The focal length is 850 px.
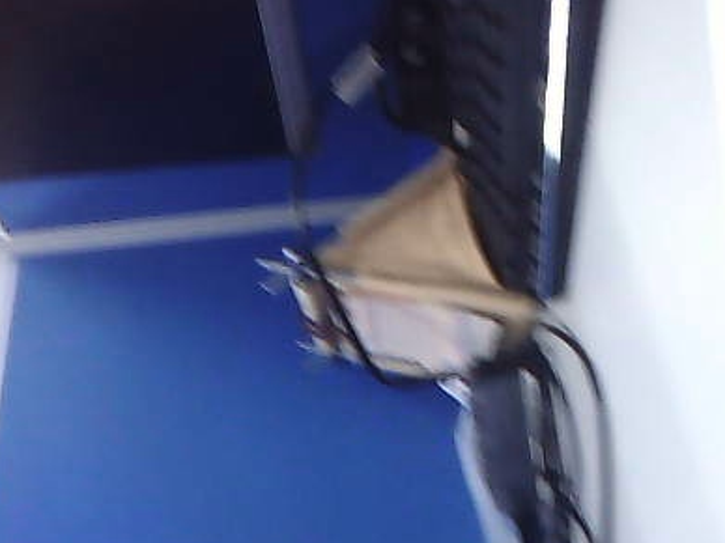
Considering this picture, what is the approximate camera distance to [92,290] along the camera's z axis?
2.377 ft

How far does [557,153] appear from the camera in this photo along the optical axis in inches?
15.07

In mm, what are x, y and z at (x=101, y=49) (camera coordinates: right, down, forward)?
(-140, -120, 486)

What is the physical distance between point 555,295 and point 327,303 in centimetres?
15.9

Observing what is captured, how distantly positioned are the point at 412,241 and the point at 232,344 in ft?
0.716

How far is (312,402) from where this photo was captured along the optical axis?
65.9cm

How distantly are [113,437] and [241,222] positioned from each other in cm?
21.1

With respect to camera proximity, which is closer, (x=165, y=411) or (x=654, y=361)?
(x=654, y=361)

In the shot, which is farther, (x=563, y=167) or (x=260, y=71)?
(x=260, y=71)

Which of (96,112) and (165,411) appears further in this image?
(165,411)

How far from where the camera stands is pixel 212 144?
549 mm

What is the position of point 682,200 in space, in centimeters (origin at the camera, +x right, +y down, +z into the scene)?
(10.9, -2.4, 28.3)

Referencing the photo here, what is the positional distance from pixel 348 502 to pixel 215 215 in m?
0.284

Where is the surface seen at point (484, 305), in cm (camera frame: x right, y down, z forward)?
(7.5, 2.1, 51.8)

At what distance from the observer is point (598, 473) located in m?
0.442

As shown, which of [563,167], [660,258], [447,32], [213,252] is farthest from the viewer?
[213,252]

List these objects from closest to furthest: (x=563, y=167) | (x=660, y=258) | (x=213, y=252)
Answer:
1. (x=660, y=258)
2. (x=563, y=167)
3. (x=213, y=252)

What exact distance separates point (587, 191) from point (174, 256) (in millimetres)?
432

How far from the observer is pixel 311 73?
0.523 m

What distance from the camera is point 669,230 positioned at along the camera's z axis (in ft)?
0.979

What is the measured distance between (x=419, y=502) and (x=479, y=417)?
97 millimetres

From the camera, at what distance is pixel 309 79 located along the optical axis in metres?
0.506

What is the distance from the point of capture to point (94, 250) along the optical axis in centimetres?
74.5
